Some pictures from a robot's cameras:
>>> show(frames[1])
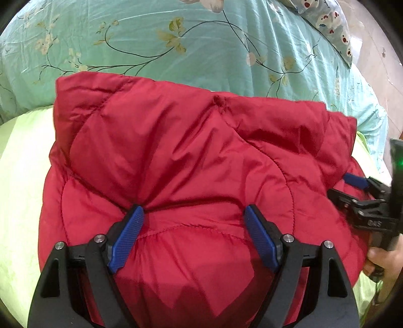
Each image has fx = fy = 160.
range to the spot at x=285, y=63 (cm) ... 25
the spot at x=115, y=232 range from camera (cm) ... 7
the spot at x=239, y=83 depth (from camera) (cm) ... 29
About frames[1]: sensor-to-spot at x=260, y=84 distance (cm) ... 29
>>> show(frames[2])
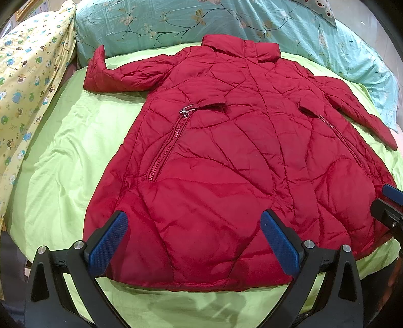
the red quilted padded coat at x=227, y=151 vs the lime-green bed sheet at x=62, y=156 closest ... red quilted padded coat
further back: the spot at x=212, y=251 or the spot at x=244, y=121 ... spot at x=244, y=121
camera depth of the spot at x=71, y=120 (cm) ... 30
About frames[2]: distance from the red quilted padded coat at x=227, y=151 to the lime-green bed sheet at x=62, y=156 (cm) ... 33
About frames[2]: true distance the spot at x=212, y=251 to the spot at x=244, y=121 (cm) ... 19
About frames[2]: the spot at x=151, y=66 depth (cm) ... 30
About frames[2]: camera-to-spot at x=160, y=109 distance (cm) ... 25
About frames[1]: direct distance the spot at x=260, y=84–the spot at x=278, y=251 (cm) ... 34
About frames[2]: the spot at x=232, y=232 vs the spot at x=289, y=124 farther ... spot at x=289, y=124
